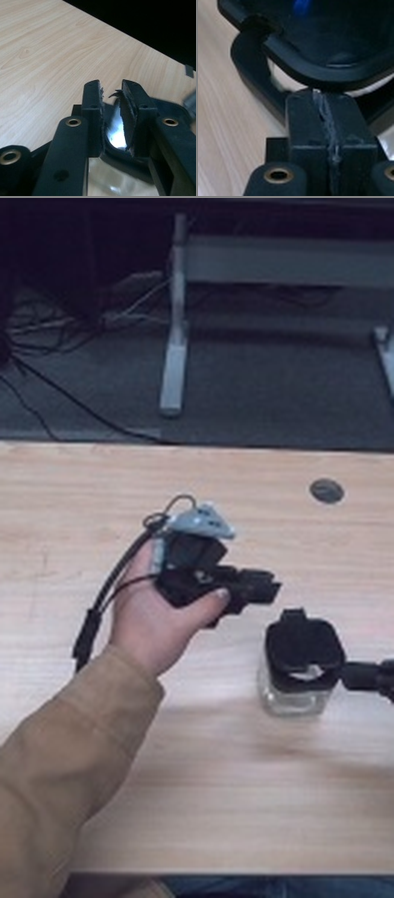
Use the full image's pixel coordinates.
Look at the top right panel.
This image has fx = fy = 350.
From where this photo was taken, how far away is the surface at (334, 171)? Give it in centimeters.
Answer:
7.8 centimeters
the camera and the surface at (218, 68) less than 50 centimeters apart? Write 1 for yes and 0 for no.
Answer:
1
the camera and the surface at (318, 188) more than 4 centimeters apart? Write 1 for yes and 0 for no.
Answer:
1
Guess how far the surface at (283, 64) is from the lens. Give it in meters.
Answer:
0.106 meters
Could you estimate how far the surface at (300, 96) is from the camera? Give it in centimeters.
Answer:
10.6 centimeters
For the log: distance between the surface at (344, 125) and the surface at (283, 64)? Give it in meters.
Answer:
0.032 meters
